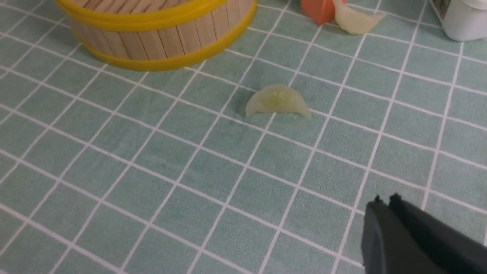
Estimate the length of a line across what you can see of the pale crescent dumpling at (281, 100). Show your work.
True size ≈ 5.1 cm
Edge pixels: (249, 100), (304, 101)
Apparent size = sqrt((304 - 249)^2 + (101 - 100)^2) = 55 px
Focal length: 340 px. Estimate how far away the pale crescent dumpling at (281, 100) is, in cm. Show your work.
Distance from the camera = focal length * true size / apparent size = 340 * 5.1 / 55 = 31.5 cm
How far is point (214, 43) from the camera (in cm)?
36.7
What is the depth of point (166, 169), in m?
0.309
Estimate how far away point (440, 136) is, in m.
0.310
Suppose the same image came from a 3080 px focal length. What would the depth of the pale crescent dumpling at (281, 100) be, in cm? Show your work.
Distance from the camera = focal length * true size / apparent size = 3080 * 5.1 / 55 = 285.6 cm
